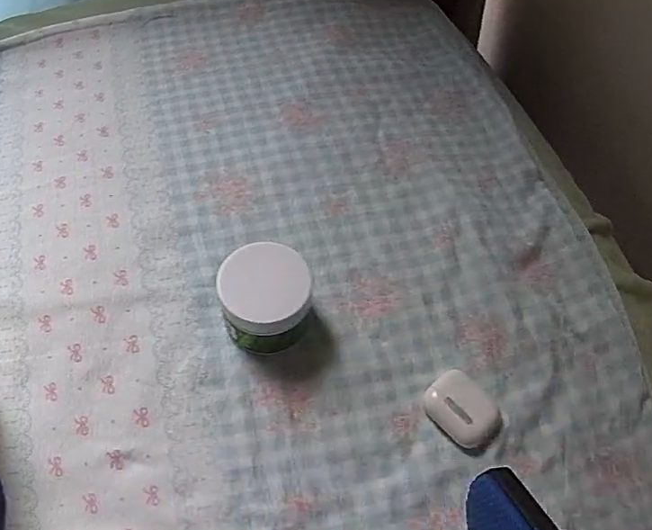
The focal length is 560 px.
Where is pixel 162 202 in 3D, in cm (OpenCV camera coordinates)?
(-14.0, -5.6, 46.2)

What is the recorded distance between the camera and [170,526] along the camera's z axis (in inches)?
12.76

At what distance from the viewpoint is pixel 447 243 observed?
0.471 meters

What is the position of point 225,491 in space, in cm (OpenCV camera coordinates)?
(-6.4, 15.1, 34.3)

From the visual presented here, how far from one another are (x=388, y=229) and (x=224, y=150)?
16.8cm

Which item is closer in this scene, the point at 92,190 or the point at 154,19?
the point at 92,190

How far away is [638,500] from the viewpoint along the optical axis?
1.205 feet

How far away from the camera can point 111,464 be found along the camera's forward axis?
340 mm

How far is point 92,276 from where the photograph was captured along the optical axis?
1.356 feet

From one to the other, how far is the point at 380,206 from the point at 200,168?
16.4 centimetres

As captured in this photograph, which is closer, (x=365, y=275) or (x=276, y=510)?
(x=276, y=510)

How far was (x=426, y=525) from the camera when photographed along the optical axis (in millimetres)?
348

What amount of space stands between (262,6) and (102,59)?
0.205 meters

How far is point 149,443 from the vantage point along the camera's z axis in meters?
0.354

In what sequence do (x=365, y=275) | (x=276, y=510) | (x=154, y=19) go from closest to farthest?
(x=276, y=510) < (x=365, y=275) < (x=154, y=19)

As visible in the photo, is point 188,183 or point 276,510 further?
point 188,183

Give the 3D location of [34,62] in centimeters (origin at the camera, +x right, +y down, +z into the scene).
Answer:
(-32.3, -24.1, 54.3)

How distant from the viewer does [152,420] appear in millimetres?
362

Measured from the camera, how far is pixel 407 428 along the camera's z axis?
15.21 inches

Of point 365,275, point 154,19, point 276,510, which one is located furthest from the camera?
point 154,19

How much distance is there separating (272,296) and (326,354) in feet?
0.212

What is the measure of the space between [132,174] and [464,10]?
601 mm

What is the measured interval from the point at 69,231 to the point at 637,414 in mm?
507
